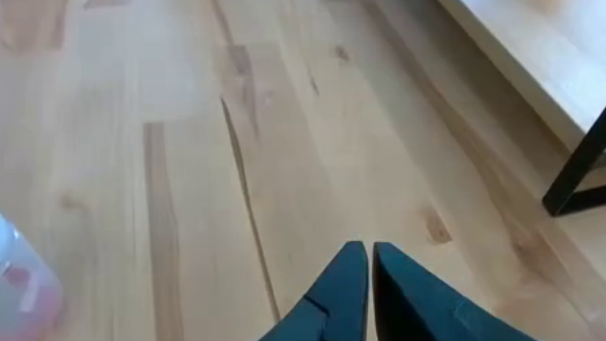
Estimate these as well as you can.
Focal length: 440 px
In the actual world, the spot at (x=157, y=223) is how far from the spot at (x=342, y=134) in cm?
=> Around 10.7 centimetres
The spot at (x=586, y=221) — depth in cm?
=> Around 20.8 centimetres
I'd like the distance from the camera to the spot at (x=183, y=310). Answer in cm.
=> Around 17.3 centimetres
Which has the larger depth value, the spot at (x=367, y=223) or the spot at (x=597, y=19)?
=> The spot at (x=597, y=19)
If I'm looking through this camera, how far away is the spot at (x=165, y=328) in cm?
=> Around 16.8 centimetres
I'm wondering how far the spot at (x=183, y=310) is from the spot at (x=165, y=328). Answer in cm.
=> Around 0.9 centimetres
